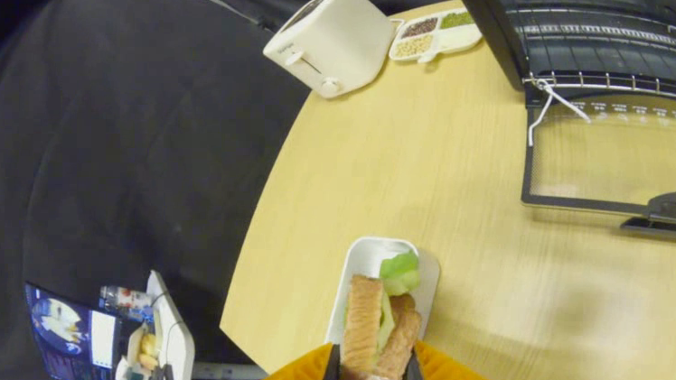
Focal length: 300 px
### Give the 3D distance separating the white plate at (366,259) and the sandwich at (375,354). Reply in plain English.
My estimate is 15.5cm.

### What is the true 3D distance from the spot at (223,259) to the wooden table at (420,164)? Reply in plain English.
approx 86.8cm

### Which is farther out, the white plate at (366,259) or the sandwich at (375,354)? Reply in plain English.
That's the white plate.

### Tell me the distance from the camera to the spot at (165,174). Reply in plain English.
About 80.5cm from the camera.

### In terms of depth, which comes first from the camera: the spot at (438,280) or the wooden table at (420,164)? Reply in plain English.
The spot at (438,280) is nearer the lens.

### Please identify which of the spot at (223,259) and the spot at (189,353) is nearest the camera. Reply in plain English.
The spot at (189,353), by the look of it.

